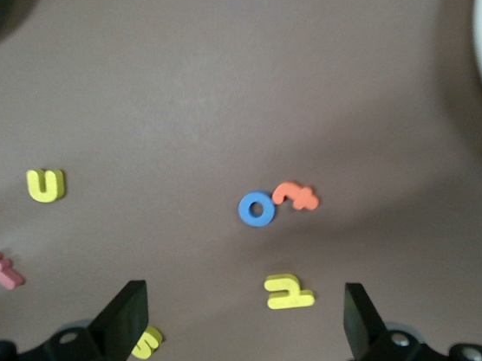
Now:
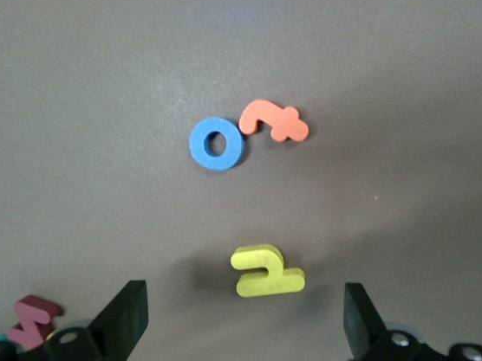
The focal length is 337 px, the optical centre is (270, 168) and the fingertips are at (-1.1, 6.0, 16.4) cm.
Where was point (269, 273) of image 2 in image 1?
[290, 293]
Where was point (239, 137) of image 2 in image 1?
[272, 205]
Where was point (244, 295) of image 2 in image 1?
[272, 308]
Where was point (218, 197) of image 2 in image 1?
[256, 243]
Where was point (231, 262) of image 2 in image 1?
[264, 286]
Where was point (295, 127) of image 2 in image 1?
[309, 200]
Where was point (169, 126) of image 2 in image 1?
[225, 197]
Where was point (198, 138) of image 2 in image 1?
[245, 206]
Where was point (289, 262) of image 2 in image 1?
[304, 286]
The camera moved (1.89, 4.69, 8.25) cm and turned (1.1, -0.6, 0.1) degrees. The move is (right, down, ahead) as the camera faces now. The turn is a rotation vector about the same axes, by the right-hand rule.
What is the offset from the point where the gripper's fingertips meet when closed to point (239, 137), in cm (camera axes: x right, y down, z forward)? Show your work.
In image 1: (272, 205)
Lens distortion: small
Corrected for the turn = (272, 205) rotated by (-1.1, 0.6, -0.1) degrees = (276, 212)
Parallax in y = 212 - 137 = 75 px
Pixels from centre = 212 - 168 = 44 px
Depth = (focal length · move down - pixels from centre · move ahead) / parallax = (337 · 4.69 - 44 · 8.25) / 75 = (1580.53 - 363) / 75 = 1217.53 / 75 = 16.2 cm
Right of the camera = (x - centre x) · depth / focal length = (239 - 270) · 16.2 / 337 = -1.5 cm
Down from the camera = (y - centre y) · depth / focal length = (137 - 168) · 16.2 / 337 = -1.5 cm
Offset = (right, down, depth) - fingertips = (-1.5, -1.5, 16.2) - (-1.1, 6.0, 16.4) = (-0.4, -7.5, -0.2) cm
Would the fingertips close on that exact spot? no
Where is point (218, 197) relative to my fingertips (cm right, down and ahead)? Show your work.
In image 1: (256, 243)
Lens distortion: small
Corrected for the turn = (256, 243) rotated by (-1.1, 0.6, -0.1) degrees = (260, 250)
Parallax in y = 250 - 197 = 53 px
Pixels from centre = 250 - 168 = 82 px
Depth = (focal length · move down - pixels from centre · move ahead) / parallax = (337 · 4.69 - 82 · 8.25) / 53 = (1580.53 - 676.5) / 53 = 904.03 / 53 = 17.1 cm
Right of the camera = (x - centre x) · depth / focal length = (218 - 270) · 17.1 / 337 = -2.6 cm
Down from the camera = (y - centre y) · depth / focal length = (197 - 168) · 17.1 / 337 = 1.5 cm
Offset = (right, down, depth) - fingertips = (-2.6, 1.5, 17.1) - (-1.1, 6.0, 16.4) = (-1.5, -4.5, 0.7) cm
Would the fingertips close on that exact spot? no
